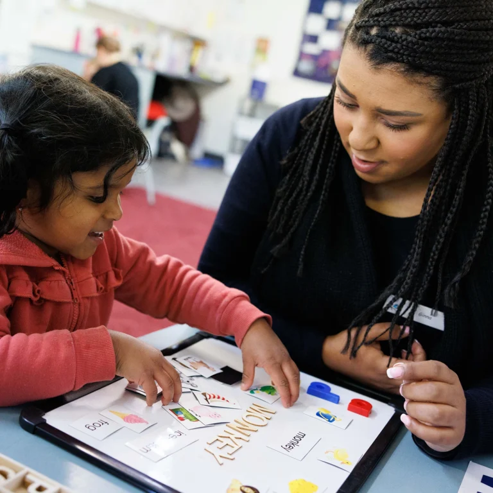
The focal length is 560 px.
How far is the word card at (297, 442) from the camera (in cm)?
66.6
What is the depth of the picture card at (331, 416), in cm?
75.3
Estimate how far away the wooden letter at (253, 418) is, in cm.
70.6
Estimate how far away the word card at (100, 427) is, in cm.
62.1
